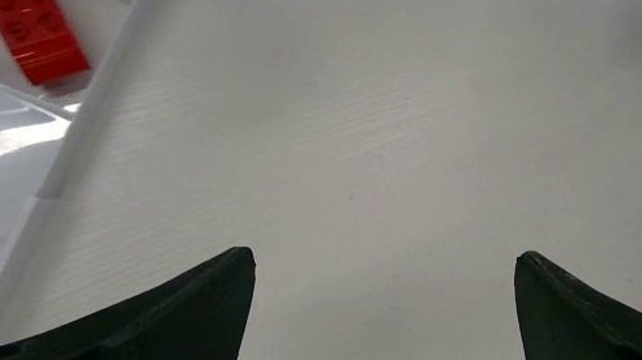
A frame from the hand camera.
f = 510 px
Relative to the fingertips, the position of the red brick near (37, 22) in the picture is higher.
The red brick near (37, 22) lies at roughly 26.3 cm from the camera.
